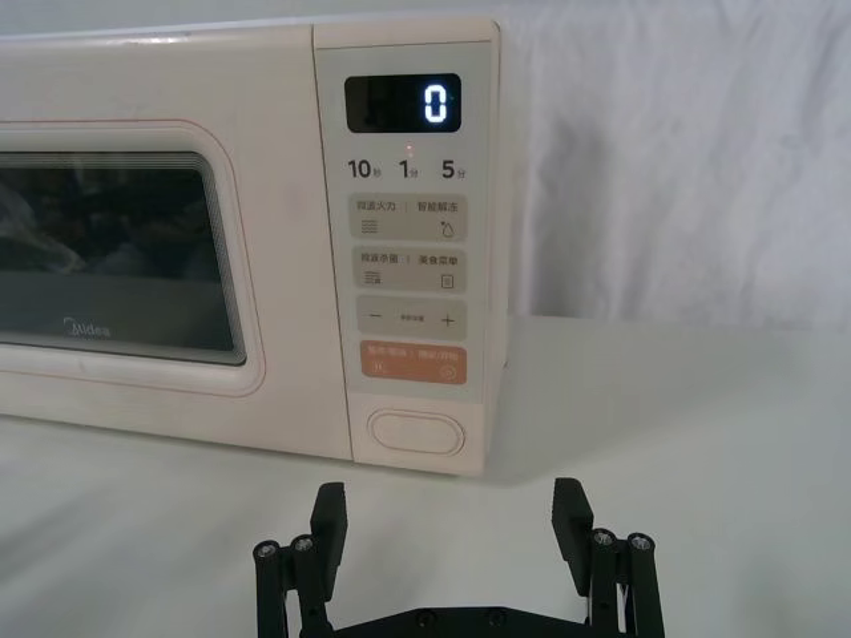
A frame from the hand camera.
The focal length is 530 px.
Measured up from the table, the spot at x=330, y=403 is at 56 mm.
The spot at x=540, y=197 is 104 mm above the table.
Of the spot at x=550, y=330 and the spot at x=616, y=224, the spot at x=616, y=224 is higher.
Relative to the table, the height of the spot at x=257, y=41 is 247 mm.
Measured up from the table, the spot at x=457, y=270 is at 143 mm.
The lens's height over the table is 231 mm.
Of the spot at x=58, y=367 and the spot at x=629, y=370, the spot at x=58, y=367 is higher.
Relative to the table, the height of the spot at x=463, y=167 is 192 mm.
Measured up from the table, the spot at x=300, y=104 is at 220 mm.
